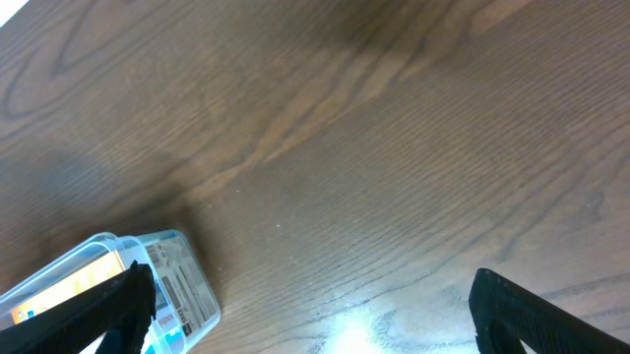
At what distance from the camera does point x=577, y=37 appear? Give it in meters.

0.251

How far does the camera sit from point x=364, y=97? Give it in meters.

0.295

Work out how far point x=61, y=99 is from point x=157, y=217. Give it in meters.

0.198

Tell me the distance between point x=577, y=37 and point x=314, y=238. Give it in meters.

0.275

Given point x=585, y=268 and point x=192, y=214, return the one farther from the camera.

point x=192, y=214

